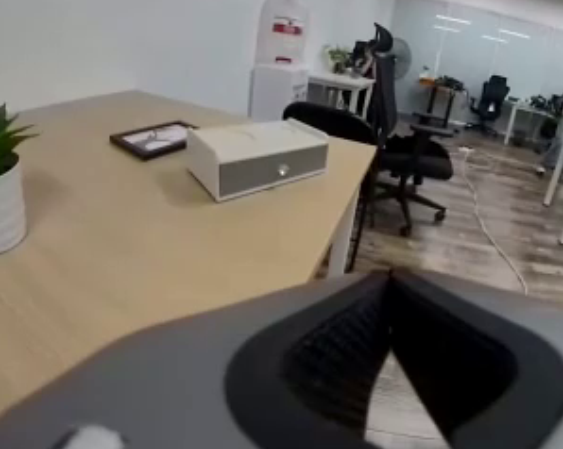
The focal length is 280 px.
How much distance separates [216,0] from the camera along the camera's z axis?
119.2 centimetres

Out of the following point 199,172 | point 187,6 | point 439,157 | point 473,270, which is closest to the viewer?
point 199,172

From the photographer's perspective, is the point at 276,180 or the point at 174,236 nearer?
the point at 174,236

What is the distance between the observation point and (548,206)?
188.6 centimetres

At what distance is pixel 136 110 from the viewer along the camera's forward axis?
85.4 centimetres

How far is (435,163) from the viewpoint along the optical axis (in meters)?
1.49

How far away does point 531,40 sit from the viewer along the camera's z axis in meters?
2.85

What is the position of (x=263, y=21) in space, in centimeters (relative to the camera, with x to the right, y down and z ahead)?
(-19.2, -124.6, 154.2)

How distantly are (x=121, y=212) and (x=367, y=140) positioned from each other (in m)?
0.91

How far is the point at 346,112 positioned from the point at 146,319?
3.139 ft

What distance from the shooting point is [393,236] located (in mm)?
1622

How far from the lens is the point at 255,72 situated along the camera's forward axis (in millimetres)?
1706

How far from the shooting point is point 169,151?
620mm

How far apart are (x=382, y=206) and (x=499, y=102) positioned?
3.73 meters

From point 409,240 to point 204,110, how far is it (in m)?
1.29

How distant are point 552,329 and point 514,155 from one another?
4481 mm

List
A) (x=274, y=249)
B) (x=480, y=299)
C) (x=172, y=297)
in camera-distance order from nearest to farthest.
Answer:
(x=480, y=299) → (x=172, y=297) → (x=274, y=249)

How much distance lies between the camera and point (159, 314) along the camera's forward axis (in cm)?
30.3

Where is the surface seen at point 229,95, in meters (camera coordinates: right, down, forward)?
(-0.343, -0.743, 1.630)

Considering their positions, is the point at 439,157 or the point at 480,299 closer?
the point at 480,299

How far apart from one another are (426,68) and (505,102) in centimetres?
159.0

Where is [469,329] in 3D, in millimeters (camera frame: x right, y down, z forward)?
(44, 30, 63)

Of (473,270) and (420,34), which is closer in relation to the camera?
(473,270)
